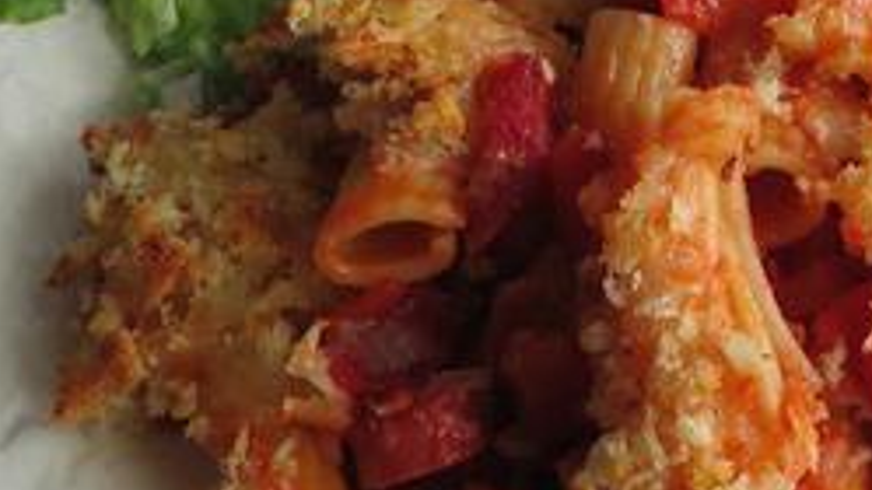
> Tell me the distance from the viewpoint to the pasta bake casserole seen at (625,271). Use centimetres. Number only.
35.3
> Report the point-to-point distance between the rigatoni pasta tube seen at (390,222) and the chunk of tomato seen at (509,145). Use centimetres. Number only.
2.0
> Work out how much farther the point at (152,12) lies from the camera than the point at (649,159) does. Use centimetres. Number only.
6.0
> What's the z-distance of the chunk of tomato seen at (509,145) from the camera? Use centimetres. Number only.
37.8
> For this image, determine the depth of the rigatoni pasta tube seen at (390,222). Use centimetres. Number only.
37.3
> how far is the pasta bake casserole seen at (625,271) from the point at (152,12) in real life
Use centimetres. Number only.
10.4
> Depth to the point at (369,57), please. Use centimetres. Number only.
38.8
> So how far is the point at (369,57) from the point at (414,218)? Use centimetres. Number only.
2.8
